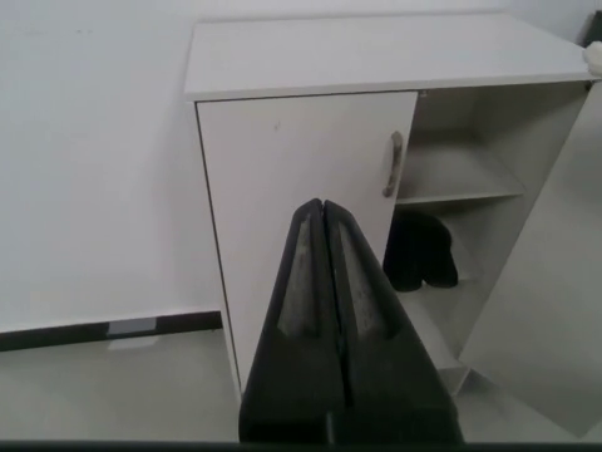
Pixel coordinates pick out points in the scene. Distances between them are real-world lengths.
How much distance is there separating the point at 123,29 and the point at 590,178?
738mm

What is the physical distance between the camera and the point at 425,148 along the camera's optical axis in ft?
2.48

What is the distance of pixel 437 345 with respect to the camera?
0.95m

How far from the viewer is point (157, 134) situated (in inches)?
29.80

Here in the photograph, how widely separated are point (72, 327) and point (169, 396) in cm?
32.2

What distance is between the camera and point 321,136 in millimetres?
514

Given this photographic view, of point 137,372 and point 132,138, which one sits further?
point 137,372

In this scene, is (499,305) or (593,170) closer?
(593,170)

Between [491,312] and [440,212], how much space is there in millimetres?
251

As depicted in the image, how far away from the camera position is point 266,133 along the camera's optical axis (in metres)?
0.50

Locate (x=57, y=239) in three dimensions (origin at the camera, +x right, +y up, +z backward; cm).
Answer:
(-53.1, -2.9, -87.0)

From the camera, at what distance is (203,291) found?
104.9 cm

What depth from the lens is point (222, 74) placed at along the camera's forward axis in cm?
49.0

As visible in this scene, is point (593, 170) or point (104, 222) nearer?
point (593, 170)

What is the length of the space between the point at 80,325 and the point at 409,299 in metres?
0.86

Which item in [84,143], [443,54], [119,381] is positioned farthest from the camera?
[119,381]

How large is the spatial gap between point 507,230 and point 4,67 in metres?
0.89

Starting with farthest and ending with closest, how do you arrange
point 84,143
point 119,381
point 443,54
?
point 119,381, point 84,143, point 443,54

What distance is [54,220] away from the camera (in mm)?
838

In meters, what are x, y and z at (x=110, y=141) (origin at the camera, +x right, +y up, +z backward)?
(-0.353, 0.157, -0.750)

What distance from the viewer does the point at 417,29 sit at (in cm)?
64.2

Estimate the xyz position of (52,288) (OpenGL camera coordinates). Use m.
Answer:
(-0.599, -0.149, -0.959)

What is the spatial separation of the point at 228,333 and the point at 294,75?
50.7 cm
